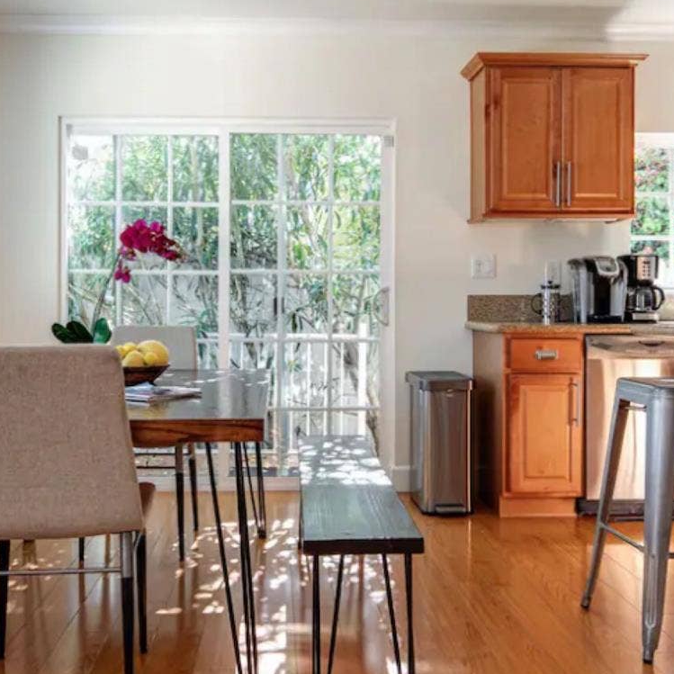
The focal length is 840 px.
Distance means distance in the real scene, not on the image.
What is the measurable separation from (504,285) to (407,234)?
0.59m

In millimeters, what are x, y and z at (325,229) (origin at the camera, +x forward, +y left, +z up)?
(4518, 62, 577)

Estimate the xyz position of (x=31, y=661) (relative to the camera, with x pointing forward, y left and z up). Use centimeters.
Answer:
(237, 84, -89)

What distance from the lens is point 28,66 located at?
441 cm

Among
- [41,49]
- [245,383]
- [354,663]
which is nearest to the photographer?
[354,663]

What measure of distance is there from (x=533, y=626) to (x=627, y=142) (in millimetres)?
2526

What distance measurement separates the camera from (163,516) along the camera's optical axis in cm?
395

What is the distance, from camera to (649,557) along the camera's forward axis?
2.36 metres

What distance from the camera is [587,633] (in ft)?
8.30

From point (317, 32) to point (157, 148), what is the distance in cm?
105

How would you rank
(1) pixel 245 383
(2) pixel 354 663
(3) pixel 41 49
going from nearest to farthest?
(2) pixel 354 663
(1) pixel 245 383
(3) pixel 41 49

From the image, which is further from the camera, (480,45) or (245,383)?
(480,45)

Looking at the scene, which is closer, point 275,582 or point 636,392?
point 636,392

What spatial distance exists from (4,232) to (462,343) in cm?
248

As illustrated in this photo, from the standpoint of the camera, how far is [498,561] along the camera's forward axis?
3.27 m

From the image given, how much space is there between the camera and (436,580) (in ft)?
9.96

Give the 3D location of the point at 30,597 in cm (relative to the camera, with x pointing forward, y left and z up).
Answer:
(289, 103, -87)

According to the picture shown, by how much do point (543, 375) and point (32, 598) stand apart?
2309 mm

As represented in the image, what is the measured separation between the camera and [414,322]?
14.7 feet

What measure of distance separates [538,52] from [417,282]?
1347 millimetres

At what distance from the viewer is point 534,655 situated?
237 cm

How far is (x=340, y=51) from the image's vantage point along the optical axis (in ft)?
14.5

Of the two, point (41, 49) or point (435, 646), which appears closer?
point (435, 646)
